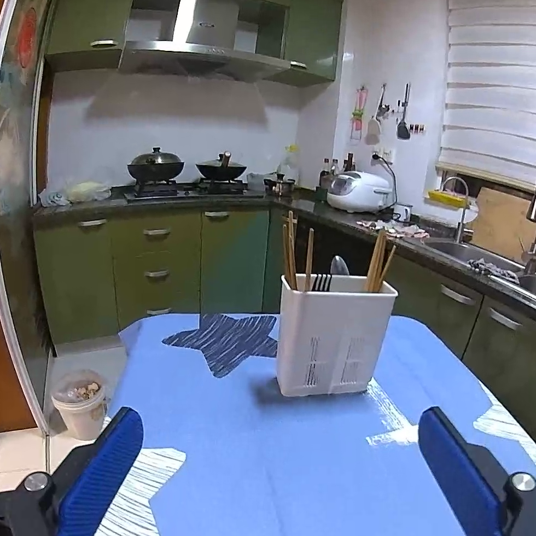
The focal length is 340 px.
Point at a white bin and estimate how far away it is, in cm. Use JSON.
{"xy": [333, 332], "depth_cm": 41.4}
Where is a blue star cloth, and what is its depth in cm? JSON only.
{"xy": [227, 340], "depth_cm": 57.4}
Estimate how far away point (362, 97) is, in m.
1.721
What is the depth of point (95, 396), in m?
1.126
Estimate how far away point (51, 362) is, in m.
1.484
